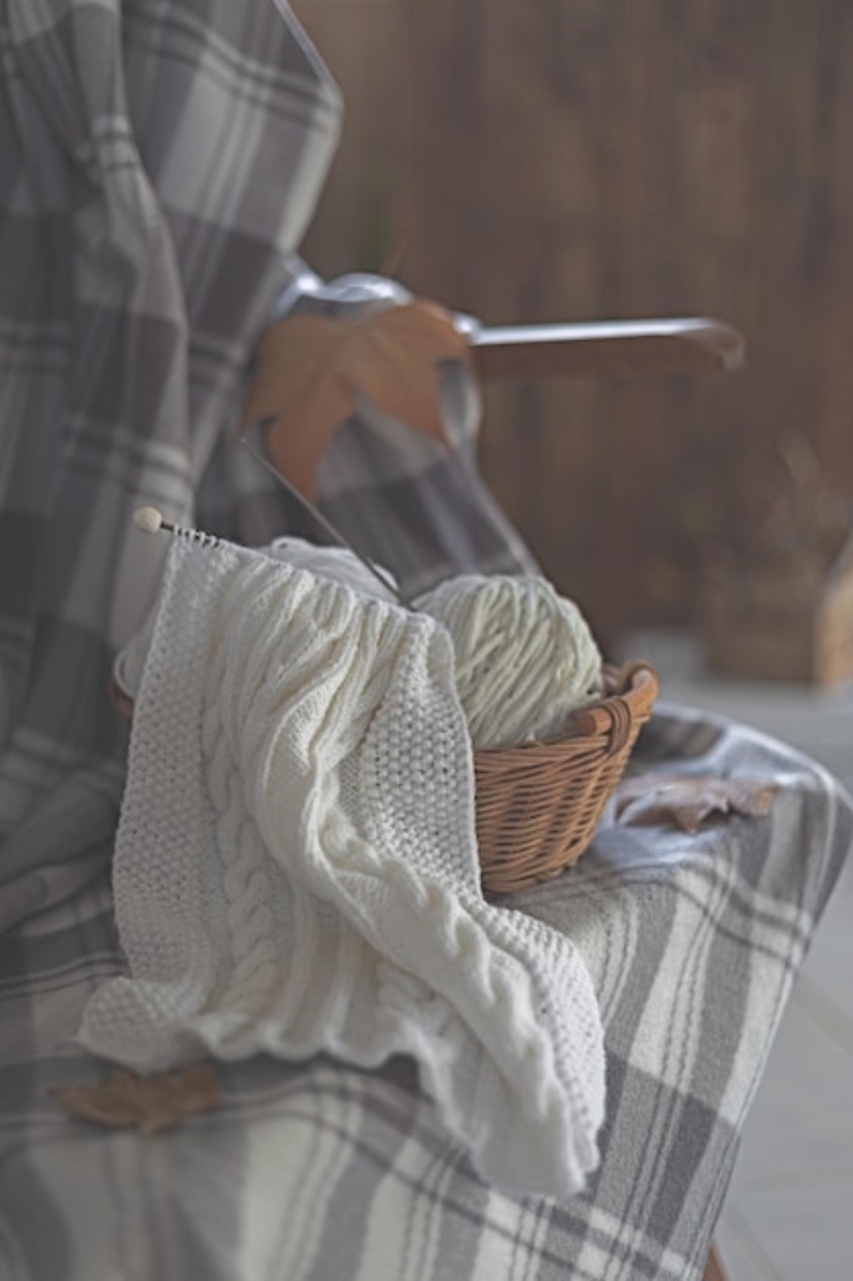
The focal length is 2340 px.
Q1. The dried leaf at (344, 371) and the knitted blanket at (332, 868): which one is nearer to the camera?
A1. knitted blanket

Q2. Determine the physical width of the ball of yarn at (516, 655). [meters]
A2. 0.09

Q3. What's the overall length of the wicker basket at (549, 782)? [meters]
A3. 0.26

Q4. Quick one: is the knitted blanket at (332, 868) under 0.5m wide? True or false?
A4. True.

